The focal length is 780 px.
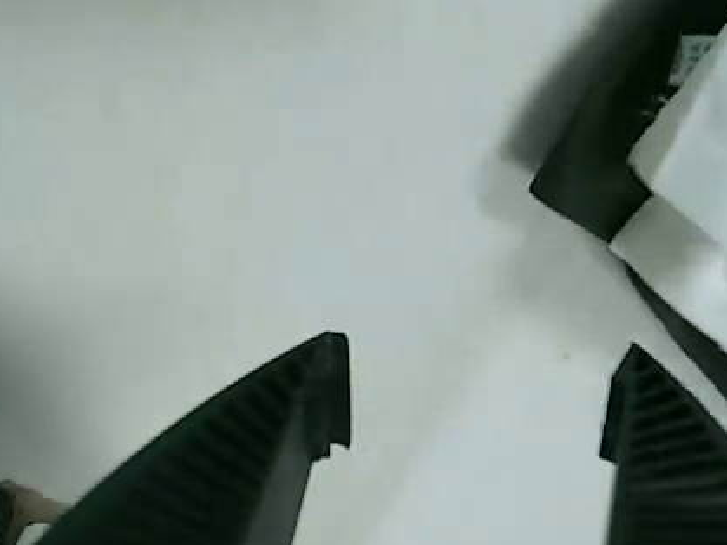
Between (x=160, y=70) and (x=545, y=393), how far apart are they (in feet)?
0.467

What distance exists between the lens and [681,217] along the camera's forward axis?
0.629 ft

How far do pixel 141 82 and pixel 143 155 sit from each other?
0.061ft

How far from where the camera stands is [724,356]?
0.227 metres

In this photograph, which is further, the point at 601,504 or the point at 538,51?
the point at 601,504

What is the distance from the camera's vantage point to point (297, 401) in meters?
0.115

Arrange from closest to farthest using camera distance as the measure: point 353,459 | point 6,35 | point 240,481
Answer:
point 240,481 → point 6,35 → point 353,459

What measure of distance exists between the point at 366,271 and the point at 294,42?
0.213ft

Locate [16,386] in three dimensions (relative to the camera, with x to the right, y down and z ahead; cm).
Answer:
(-9.4, 3.1, 21.8)

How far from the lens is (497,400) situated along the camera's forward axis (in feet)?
0.767

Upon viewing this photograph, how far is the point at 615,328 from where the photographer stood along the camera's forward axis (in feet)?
0.760

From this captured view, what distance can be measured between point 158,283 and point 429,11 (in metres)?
0.103

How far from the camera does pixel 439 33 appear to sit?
0.674ft

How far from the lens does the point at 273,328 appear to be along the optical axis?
22.1 centimetres

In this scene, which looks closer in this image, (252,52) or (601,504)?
(252,52)

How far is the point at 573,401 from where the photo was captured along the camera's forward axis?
0.775ft

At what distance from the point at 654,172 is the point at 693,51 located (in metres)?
0.036

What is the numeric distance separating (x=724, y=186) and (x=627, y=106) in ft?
0.106

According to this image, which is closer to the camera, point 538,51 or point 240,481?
point 240,481

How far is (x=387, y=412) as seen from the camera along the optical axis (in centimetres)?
23.1

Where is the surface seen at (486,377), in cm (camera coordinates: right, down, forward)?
(3.7, 3.1, 23.2)

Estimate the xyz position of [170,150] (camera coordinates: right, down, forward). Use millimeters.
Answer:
(-50, -32, 207)

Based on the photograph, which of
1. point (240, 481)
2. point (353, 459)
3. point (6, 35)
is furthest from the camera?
point (353, 459)
